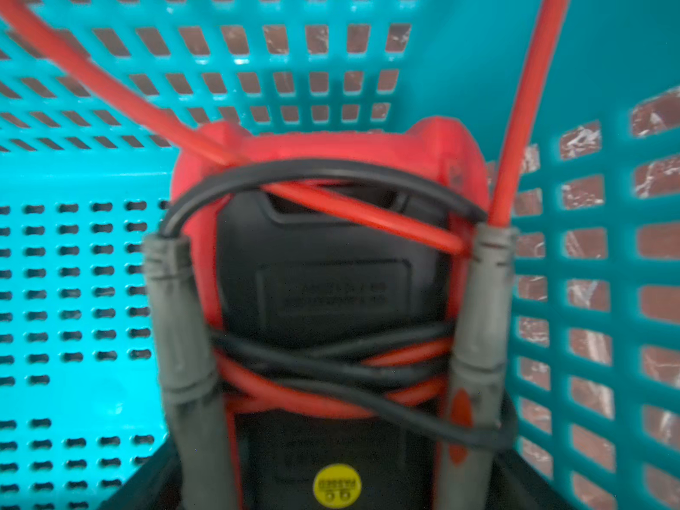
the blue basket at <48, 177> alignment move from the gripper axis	0.128 metres left, 0.059 metres up
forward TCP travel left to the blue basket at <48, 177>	0.066 metres
